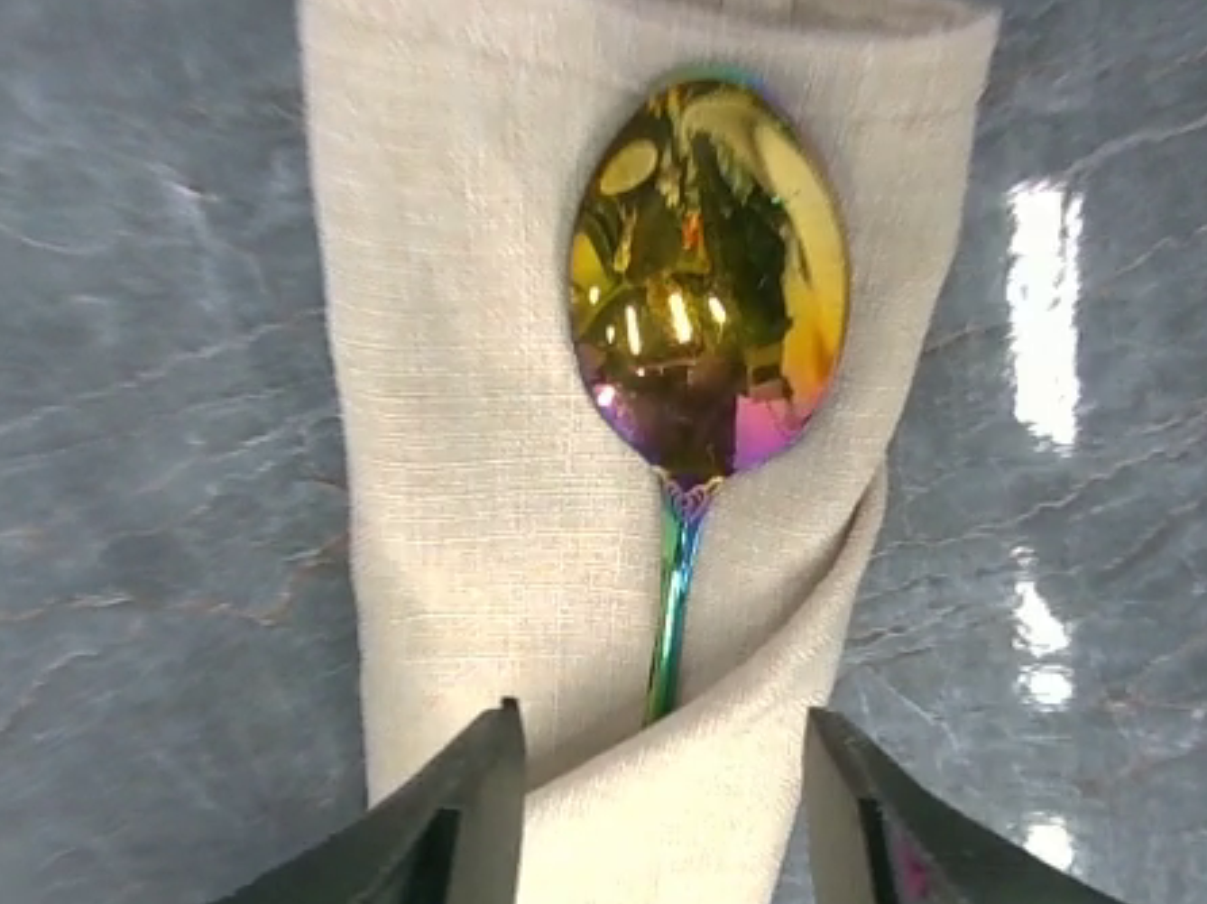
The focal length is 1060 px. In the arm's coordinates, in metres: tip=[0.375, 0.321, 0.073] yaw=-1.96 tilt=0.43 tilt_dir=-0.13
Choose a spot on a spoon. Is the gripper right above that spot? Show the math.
Spoon: at (710, 269)
Where the gripper would land: (694, 595)
Error right in the image ≈ 0.004 m
Error up in the image ≈ 0.059 m
Image right, in the arm's axes = (cos(yaw), sin(yaw)) = (cos(-1.96), sin(-1.96)) = (-0.379, -0.925)
Image up, in the arm's axes = (-sin(yaw), cos(yaw)) = (0.925, -0.379)
Move = error right × image right + error up × image up = 0.004 × (-0.379, -0.925) + 0.059 × (0.925, -0.379) = (0.053, -0.026) m
Target = tip + move = (0.375, 0.321) + (0.053, -0.026) = (0.428, 0.295) m
Length of the move = √(0.053² + (-0.026)²) = 0.059 m
Lined up (within 0.02 m)? 0.059 ≥ 0.02, so no
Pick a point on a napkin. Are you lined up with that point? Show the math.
Napkin: at (474, 60)
Where the gripper would land: (694, 595)
Error right in the image ≈ -0.026 m
Error up in the image ≈ 0.084 m
Image right, in the arm's axes = (cos(yaw), sin(yaw)) = (cos(-1.96), sin(-1.96)) = (-0.379, -0.925)
Image up, in the arm's axes = (-sin(yaw), cos(yaw)) = (0.925, -0.379)
Move = error right × image right + error up × image up = -0.026 × (-0.379, -0.925) + 0.084 × (0.925, -0.379) = (0.088, -0.008) m
Target = tip + move = (0.375, 0.321) + (0.088, -0.008) = (0.463, 0.313) m
Length of the move = √(0.088² + (-0.008)²) = 0.088 m
Lined up (within 0.02 m)? 0.088 ≥ 0.02, so no
